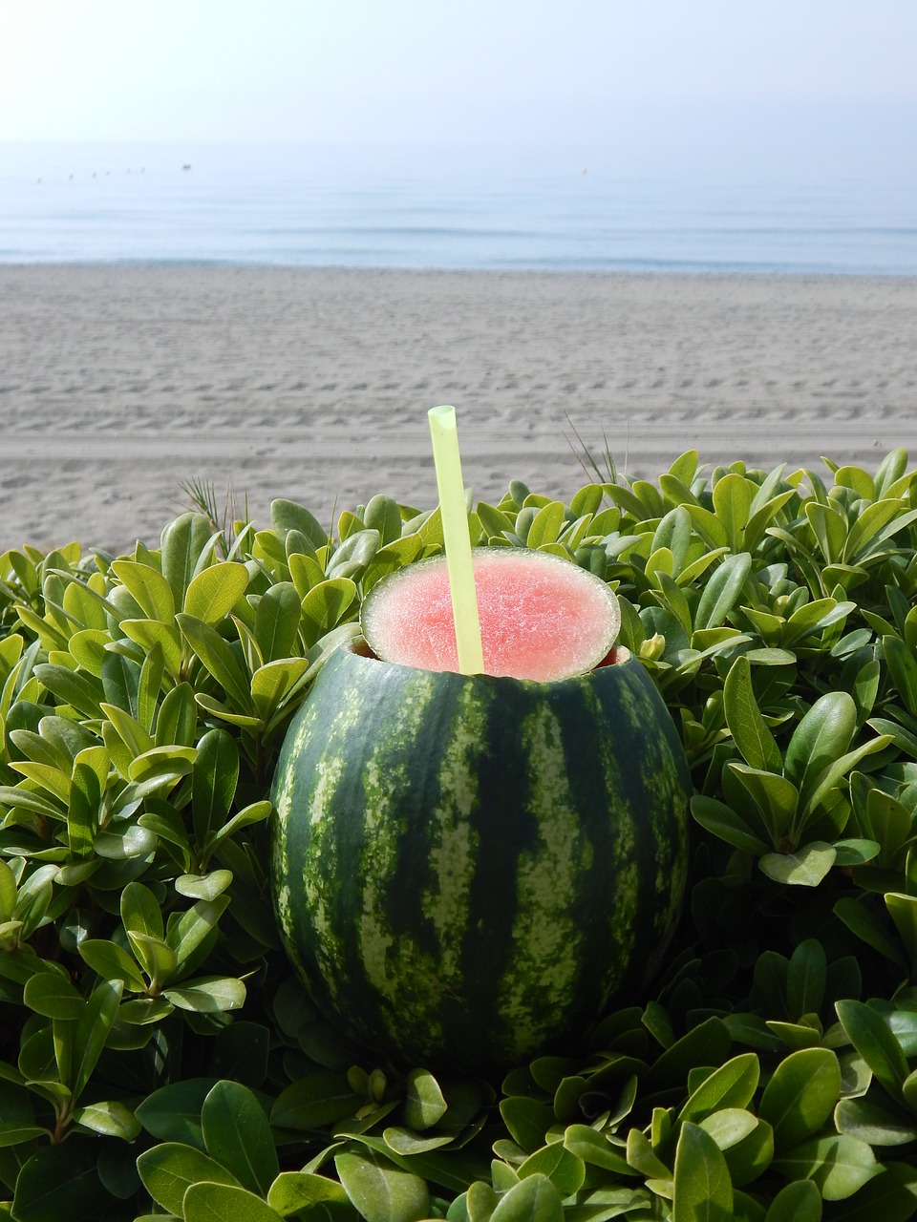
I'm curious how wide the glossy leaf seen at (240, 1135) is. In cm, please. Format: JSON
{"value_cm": 3.1}

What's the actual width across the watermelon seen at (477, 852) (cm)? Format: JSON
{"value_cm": 21.1}

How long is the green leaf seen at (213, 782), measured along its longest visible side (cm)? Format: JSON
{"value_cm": 6.2}

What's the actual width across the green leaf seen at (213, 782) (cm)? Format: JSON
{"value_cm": 2.4}

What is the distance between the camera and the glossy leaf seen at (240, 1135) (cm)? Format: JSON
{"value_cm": 75.6}

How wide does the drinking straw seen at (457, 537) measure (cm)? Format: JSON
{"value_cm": 1.2}

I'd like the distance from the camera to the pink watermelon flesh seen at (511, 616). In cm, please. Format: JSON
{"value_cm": 84.7}

